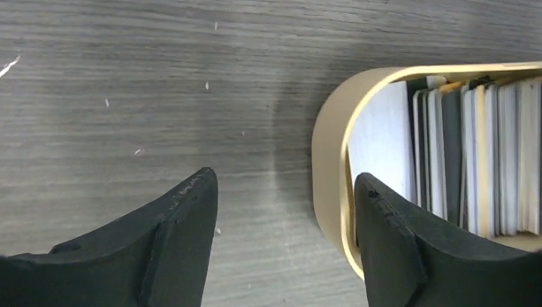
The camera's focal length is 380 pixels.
Quick one: pixel [420, 284] or pixel [433, 147], which is farther out from the camera? Answer in a sentence.
Of the pair pixel [433, 147] and pixel [420, 284], the one farther out is pixel [433, 147].
Quick one: pixel [393, 294] or pixel [33, 213], which is farther out from the camera? Answer in a sentence.
Of the pair pixel [33, 213] and pixel [393, 294], the one farther out is pixel [33, 213].
Quick one: pixel [225, 264] or pixel [141, 64], which is farther out from the camera? Answer in a sentence.
Of the pair pixel [141, 64] and pixel [225, 264], the one farther out is pixel [225, 264].
Q: distance between pixel [225, 264] and pixel [420, 284]? Answer in a sentence.
Going straight from pixel [225, 264] to pixel [420, 284] covers 0.14 metres.
